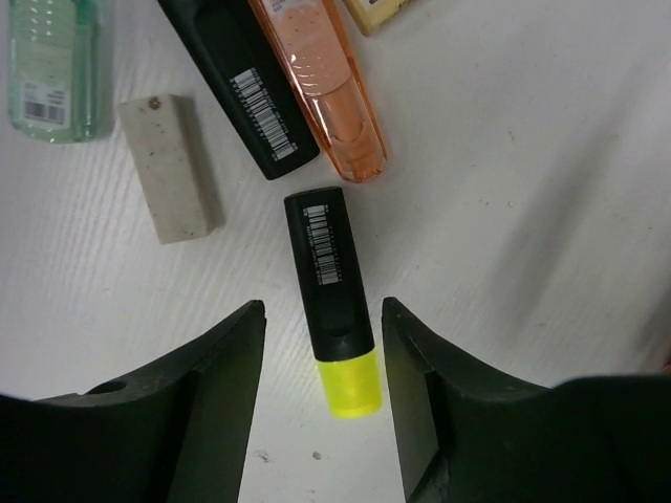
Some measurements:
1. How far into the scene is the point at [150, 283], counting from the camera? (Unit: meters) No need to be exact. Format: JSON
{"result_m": 0.18}
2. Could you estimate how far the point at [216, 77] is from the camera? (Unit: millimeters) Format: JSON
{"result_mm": 144}
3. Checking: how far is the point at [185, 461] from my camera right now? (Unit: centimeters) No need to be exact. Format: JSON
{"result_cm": 7}
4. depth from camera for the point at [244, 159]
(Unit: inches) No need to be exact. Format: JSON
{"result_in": 7}
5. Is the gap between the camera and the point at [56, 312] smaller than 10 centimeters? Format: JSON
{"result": false}
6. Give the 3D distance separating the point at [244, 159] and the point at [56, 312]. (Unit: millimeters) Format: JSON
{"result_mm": 109}
